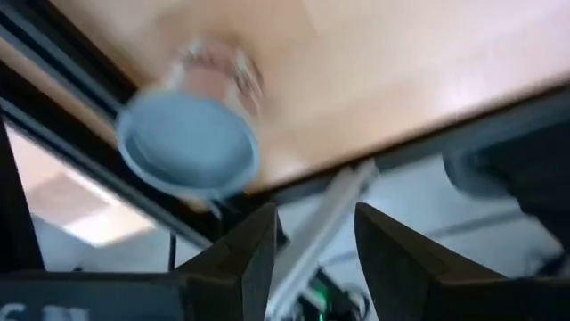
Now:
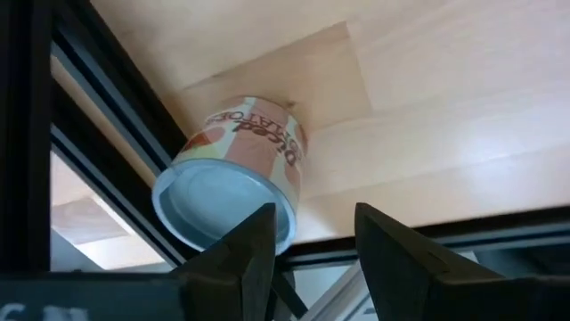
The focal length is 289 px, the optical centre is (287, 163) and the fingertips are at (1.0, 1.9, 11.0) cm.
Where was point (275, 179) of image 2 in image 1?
[228, 105]
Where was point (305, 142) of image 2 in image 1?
[257, 74]
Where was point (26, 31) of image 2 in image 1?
out of view
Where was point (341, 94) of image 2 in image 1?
[283, 19]
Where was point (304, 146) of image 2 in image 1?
[257, 78]
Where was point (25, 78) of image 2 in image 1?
out of view
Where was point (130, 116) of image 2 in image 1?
[78, 74]
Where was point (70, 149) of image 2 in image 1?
[26, 121]
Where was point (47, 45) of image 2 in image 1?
out of view
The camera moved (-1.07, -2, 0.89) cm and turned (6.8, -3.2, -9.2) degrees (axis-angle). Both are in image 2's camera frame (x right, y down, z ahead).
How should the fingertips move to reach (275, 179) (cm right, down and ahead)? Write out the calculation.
Same point in image 1: (228, 105)
Lens distortion: small
Corrected for the turn = (228, 105) rotated by (-6.8, 3.2, 9.2) degrees = (253, 133)
Shift in y = 133 - 179 = -46 px
Pixels from centre = 133 - 163 = -30 px
Depth = (focal length · move down - pixels from centre · move ahead) / shift = (289 · (-2) - (-30) · 0.89) / (-46) = (-578 - (-26.7)) / (-46) = -551.3 / (-46) = 12.0 cm
Right of the camera = (x - centre x) · depth / focal length = (275 - 287) · 12.0 / 289 = -0.5 cm
Down from the camera = (y - centre y) · depth / focal length = (179 - 163) · 12.0 / 289 = 0.7 cm
Offset = (right, down, depth) - fingertips = (-0.5, 0.7, 12.0) - (1.0, 1.9, 11.0) = (-1.5, -1.2, 1.0) cm
If I closed now, would that point be between the fingertips? maybe
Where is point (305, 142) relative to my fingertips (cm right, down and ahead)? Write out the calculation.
Same point in image 1: (257, 74)
Lens distortion: small
Corrected for the turn = (257, 74) rotated by (-6.8, 3.2, 9.2) degrees = (285, 108)
Shift in y = 108 - 142 = -34 px
Pixels from centre = 108 - 163 = -55 px
Depth = (focal length · move down - pixels from centre · move ahead) / shift = (289 · (-2) - (-55) · 0.89) / (-34) = (-578 - (-48.95)) / (-34) = -529.05 / (-34) = 15.6 cm
Right of the camera = (x - centre x) · depth / focal length = (305 - 287) · 15.6 / 289 = 1.0 cm
Down from the camera = (y - centre y) · depth / focal length = (142 - 163) · 15.6 / 289 = -1.1 cm
Offset = (right, down, depth) - fingertips = (1.0, -1.1, 15.6) - (1.0, 1.9, 11.0) = (0.0, -3.0, 4.6) cm
If I closed now, would that point be between the fingertips? no
